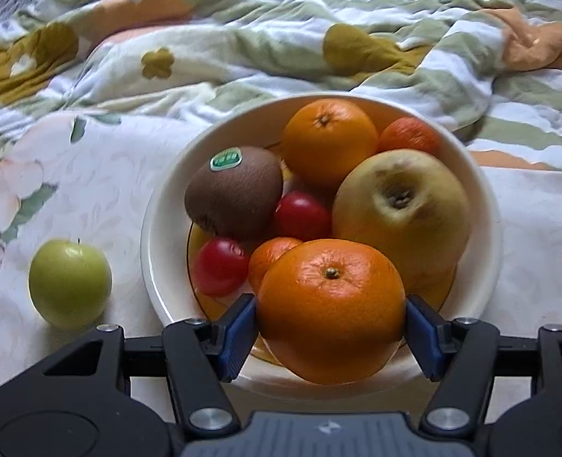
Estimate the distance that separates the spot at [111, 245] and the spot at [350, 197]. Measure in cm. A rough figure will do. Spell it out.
Seventeen centimetres.
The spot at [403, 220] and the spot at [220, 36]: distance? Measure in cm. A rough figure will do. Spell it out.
Sixty centimetres.
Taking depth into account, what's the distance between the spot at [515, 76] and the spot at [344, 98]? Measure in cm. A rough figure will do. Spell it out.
Fifty-one centimetres.
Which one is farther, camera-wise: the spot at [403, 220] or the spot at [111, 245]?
The spot at [111, 245].
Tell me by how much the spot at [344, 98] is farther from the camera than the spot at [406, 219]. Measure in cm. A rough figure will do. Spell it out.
Nine centimetres.
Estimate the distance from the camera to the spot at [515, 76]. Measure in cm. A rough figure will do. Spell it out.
Fifty-eight centimetres.
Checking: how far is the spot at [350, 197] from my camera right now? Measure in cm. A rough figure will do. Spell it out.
Nineteen centimetres.
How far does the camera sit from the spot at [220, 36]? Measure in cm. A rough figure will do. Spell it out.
Sixty-four centimetres.
